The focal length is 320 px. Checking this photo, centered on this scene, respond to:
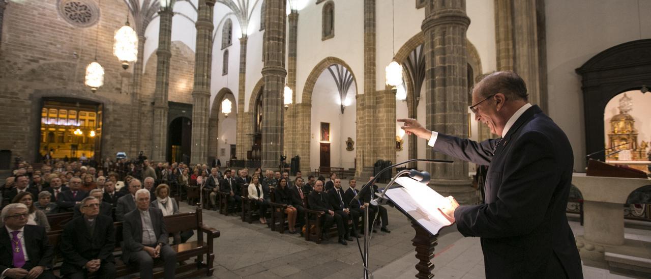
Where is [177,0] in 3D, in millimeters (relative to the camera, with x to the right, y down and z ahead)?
(-11134, -10446, 23672)

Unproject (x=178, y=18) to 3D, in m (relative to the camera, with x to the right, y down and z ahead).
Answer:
(-12.15, -10.05, 26.11)

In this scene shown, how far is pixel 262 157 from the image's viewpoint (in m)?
11.4

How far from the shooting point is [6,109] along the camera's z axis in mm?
18625

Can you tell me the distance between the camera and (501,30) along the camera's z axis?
452 inches

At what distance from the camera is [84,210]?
349cm

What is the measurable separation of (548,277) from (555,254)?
0.31 ft

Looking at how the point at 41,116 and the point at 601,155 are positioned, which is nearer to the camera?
the point at 601,155

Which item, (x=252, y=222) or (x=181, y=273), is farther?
(x=252, y=222)

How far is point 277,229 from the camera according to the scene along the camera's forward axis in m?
6.70

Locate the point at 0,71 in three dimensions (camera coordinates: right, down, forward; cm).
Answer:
(-1911, -402, 1852)

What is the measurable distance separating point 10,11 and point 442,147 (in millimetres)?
26765

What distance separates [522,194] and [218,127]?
95.1 feet

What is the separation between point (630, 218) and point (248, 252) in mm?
7964

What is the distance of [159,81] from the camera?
762 inches

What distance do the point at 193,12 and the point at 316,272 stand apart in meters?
27.4

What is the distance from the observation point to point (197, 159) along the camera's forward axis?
16.5m

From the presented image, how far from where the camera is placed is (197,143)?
16.7m

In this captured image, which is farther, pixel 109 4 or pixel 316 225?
pixel 109 4

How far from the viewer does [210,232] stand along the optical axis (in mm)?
4238

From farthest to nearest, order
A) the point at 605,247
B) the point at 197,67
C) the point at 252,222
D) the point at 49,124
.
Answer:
the point at 49,124 > the point at 197,67 > the point at 252,222 > the point at 605,247

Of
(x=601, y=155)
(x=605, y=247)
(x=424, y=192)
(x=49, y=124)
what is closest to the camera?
(x=424, y=192)

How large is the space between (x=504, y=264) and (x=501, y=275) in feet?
0.14
